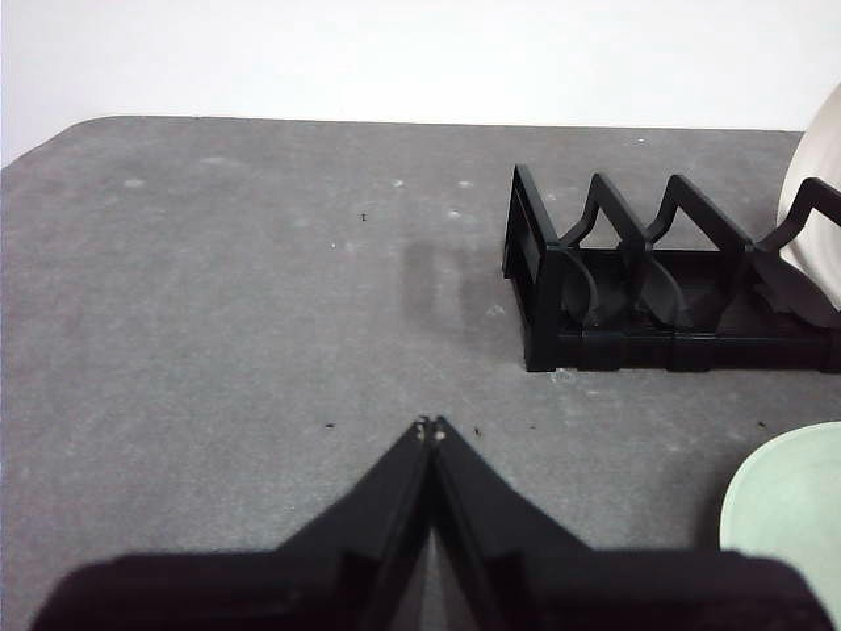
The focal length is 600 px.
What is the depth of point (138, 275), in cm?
41.0
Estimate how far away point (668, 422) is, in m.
0.31
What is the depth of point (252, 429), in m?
0.29
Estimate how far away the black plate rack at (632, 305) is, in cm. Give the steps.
True size ≈ 18.9 cm
Edge pixels: (503, 268), (795, 268)
Apparent size = 795 - 503 = 292 px
Distance from the camera = focal length · true size / apparent size = 600 · 18.9 / 292 = 38.8 cm
